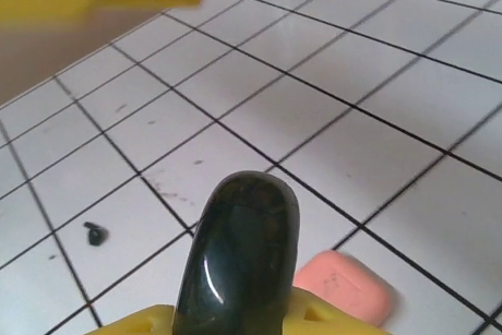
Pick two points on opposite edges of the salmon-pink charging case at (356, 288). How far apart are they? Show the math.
Actual size ≈ 5.9 cm
Endpoints: (308, 263), (393, 309)
Apparent size = √((393 − 308)² + (309 − 263)²) = 97 px
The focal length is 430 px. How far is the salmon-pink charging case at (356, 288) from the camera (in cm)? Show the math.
Distance from the camera = focal length × actual size ÷ apparent size = 430 × 5.9 ÷ 97 = 26.2 cm
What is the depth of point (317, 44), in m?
0.51
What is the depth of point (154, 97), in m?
0.53
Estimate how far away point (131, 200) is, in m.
0.42
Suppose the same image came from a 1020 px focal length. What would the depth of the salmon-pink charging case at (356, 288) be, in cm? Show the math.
Distance from the camera = focal length × actual size ÷ apparent size = 1020 × 5.9 ÷ 97 = 62.0 cm
